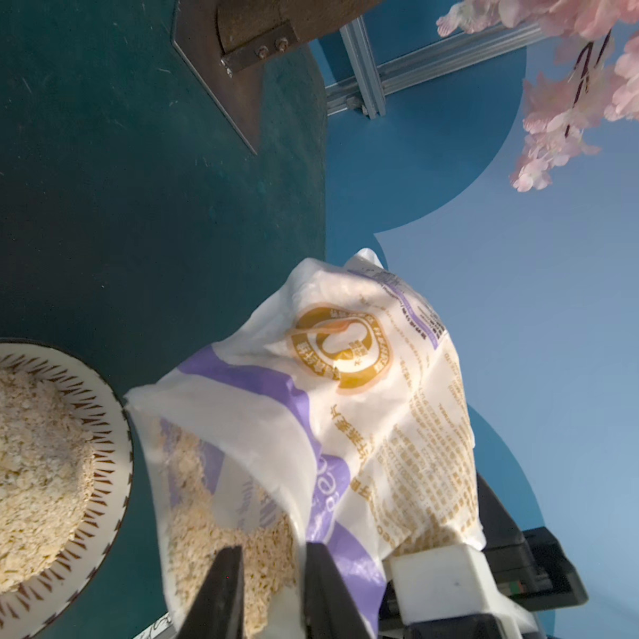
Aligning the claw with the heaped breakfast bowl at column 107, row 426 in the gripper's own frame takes 85 millimetres to the left and 29 millimetres down.
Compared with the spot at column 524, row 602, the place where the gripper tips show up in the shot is higher.
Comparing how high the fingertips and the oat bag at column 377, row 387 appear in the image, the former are lower.
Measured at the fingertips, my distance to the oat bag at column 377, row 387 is 65 millimetres.
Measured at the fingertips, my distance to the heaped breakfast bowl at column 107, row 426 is 123 millimetres.
